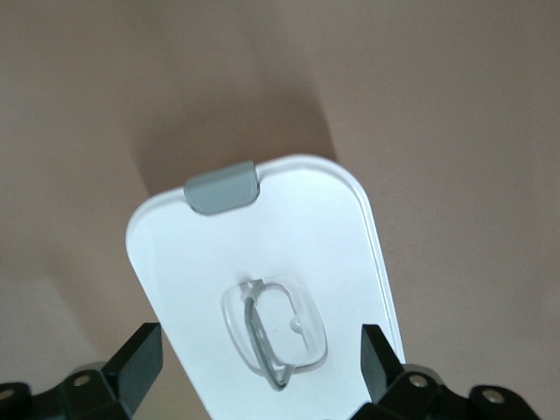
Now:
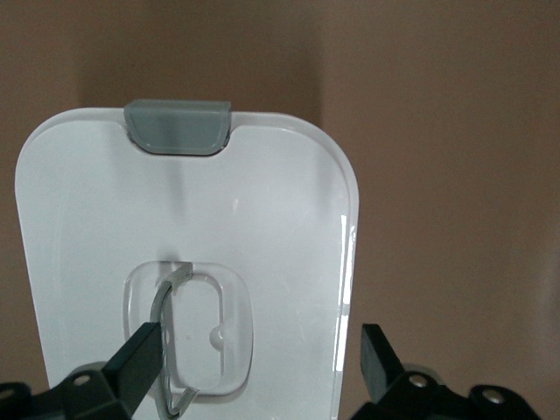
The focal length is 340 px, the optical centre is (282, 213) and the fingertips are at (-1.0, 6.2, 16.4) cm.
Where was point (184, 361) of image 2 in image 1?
[277, 347]
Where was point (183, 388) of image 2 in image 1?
[282, 365]
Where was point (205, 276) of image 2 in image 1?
[273, 285]
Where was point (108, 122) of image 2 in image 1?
[177, 203]
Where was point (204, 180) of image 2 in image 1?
[251, 222]
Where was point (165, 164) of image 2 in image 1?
[222, 220]
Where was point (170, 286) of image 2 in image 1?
[251, 300]
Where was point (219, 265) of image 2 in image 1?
[281, 275]
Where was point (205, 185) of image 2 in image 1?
[253, 225]
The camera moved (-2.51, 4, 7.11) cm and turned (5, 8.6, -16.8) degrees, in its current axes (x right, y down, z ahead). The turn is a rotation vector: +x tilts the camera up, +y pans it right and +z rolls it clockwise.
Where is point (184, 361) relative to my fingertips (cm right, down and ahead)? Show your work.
Same point in image 1: (277, 347)
Lens distortion: small
With the camera's turn undone = (277, 347) rotated by (-5, -8.6, 16.8) degrees = (179, 370)
Disparity in y = 370 - 361 = 9 px, too small to triangulate
Depth ≈ 26.5 cm
Right of the camera = (x - centre x) * depth / focal length = (184 - 282) * 26.5 / 340 = -7.6 cm
Down from the camera = (y - centre y) * depth / focal length = (361 - 213) * 26.5 / 340 = 11.5 cm
Offset = (right, down, depth) - fingertips = (-7.6, 11.5, 26.5) - (-1.0, 6.2, 16.4) = (-6.6, 5.3, 10.1) cm
Is that point where the fingertips would close? no
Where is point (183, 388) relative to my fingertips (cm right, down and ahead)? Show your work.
Same point in image 1: (282, 365)
Lens distortion: small
With the camera's turn undone = (282, 365) rotated by (-5, -8.6, 16.8) degrees = (178, 391)
Disparity in x = 178 - 183 = -5 px, too small to triangulate
Depth ≈ 27.1 cm
Right of the camera = (x - centre x) * depth / focal length = (183 - 282) * 27.1 / 340 = -7.9 cm
Down from the camera = (y - centre y) * depth / focal length = (388 - 213) * 27.1 / 340 = 13.9 cm
Offset = (right, down, depth) - fingertips = (-7.9, 13.9, 27.1) - (-1.0, 6.2, 16.4) = (-6.9, 7.7, 10.7) cm
Is that point where the fingertips would close? no
